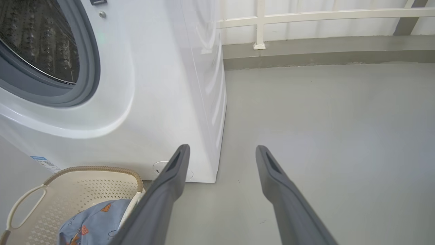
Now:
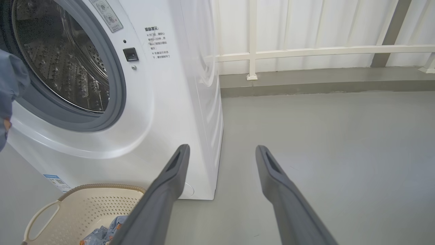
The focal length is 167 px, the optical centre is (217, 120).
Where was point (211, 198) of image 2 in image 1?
[213, 181]
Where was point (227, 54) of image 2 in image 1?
[230, 18]
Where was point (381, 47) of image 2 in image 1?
[409, 10]
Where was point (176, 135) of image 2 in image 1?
[168, 112]
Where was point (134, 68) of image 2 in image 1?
[103, 15]
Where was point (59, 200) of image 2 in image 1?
[44, 184]
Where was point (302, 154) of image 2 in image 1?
[315, 132]
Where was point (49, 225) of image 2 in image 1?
[35, 211]
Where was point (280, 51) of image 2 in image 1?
[292, 14]
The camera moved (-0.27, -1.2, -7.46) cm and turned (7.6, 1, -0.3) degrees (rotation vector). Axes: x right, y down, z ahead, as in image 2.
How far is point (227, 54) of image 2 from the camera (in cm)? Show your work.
Match in image 1: (230, 18)
Lens distortion: small
With the camera's turn undone = (230, 18) rotated by (-7.6, -1, 0.3) degrees = (227, 46)
Disparity in y = 46 - 54 = -8 px, too small to triangulate
Estimated depth ≈ 99.1 cm
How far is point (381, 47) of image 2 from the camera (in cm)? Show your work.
Match in image 1: (409, 10)
Lens distortion: too large to triangulate
Estimated depth ≈ 88.3 cm
